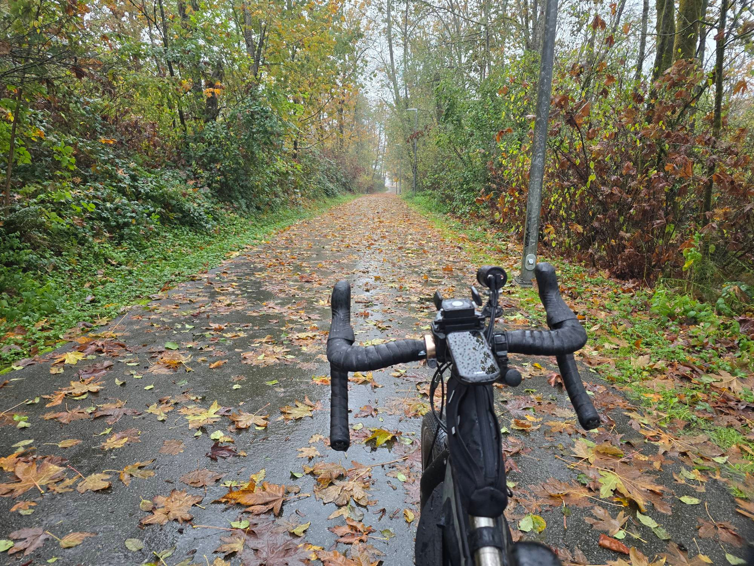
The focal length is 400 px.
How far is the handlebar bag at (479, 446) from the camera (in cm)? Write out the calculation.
Edge pixels: (467, 384), (483, 516)
Real size ≈ 33.0 cm
Size in the image = √((483 - 467)² + (516 - 384)²) = 133 px
Depth = focal length × real size / size in the image = 400 × 33.0 / 133 = 99.2 cm
